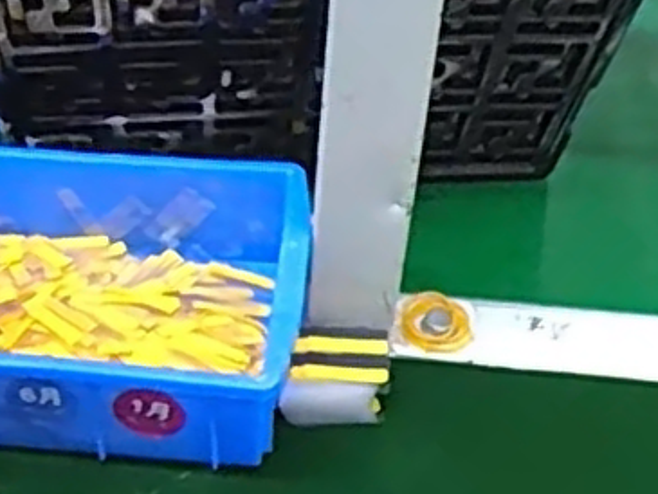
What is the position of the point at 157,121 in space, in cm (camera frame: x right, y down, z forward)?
(-8.8, -6.4, 55.1)

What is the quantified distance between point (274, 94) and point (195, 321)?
0.126 metres

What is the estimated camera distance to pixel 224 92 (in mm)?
529

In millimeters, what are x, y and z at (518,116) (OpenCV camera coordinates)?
(100, -69, 572)

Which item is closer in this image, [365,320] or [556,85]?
[365,320]

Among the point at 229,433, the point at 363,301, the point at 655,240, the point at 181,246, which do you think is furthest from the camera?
the point at 655,240

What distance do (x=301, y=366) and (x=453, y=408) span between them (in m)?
0.071

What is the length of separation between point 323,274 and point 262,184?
0.061 metres

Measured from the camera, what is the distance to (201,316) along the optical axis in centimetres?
49.4

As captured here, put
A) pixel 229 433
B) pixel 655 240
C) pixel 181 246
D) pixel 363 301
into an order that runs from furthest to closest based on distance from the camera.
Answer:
pixel 655 240 → pixel 181 246 → pixel 363 301 → pixel 229 433

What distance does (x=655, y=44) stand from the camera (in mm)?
720

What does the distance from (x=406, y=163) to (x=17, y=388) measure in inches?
7.05

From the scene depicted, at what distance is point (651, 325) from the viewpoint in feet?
1.753

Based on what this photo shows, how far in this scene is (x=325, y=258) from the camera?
1.526 feet

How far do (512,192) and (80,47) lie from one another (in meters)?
0.262

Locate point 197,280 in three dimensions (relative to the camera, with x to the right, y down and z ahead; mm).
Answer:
(-63, 16, 513)

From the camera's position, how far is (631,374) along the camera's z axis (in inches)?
20.02

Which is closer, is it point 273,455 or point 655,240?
point 273,455

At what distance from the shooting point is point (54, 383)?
416mm

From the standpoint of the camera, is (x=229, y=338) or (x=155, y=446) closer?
(x=155, y=446)

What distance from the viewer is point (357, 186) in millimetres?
441

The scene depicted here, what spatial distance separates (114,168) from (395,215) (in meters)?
0.142

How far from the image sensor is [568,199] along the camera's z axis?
613 mm
